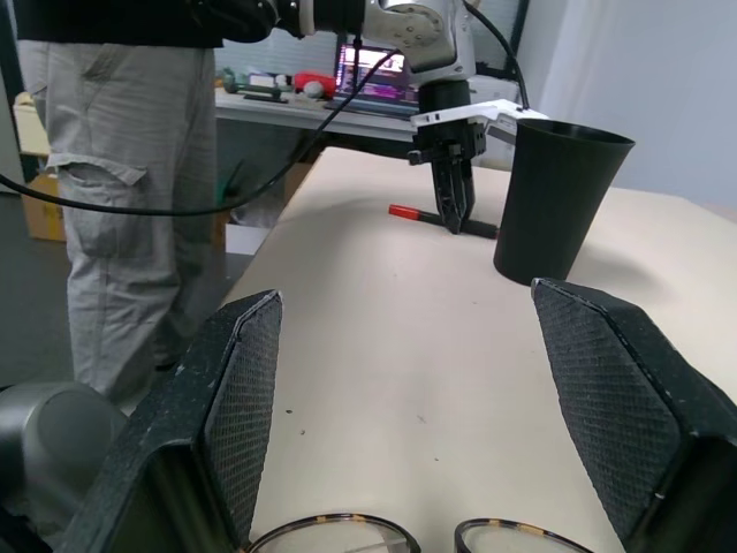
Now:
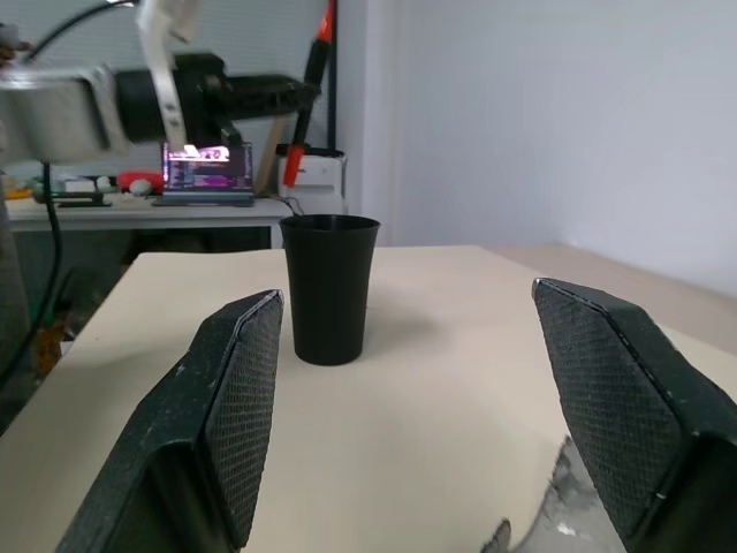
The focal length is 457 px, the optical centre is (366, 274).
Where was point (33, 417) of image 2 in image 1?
[255, 273]
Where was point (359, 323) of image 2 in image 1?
[575, 251]
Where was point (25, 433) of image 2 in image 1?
[251, 285]
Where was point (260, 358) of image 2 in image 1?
on the gripper
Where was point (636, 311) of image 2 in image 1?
on the gripper
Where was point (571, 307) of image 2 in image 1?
on the gripper
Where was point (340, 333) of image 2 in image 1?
[552, 257]
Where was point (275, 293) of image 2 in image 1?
on the gripper
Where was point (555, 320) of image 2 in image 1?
on the gripper
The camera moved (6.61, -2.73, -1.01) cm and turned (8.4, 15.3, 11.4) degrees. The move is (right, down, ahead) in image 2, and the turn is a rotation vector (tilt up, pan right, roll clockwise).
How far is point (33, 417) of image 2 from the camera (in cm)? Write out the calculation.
Same point in image 1: (255, 273)
Lens distortion: too large to triangulate
Depth by eye: about 29.7 cm
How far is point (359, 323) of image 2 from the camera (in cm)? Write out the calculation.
Same point in image 1: (575, 251)
Lens distortion: small
With the camera's turn undone = (575, 251) rotated by (-8.4, -15.3, -11.4) degrees = (440, 291)
Parallax in x = 440 - 359 = 81 px
Pixels from centre = 440 - 366 = 74 px
Depth = (focal length * move right - pixels from centre * move ahead) / parallax = (457 * 6.61 - 74 * (-1.01)) / 81 = (3020.77 - (-74.74)) / 81 = 3095.51 / 81 = 38.2 cm
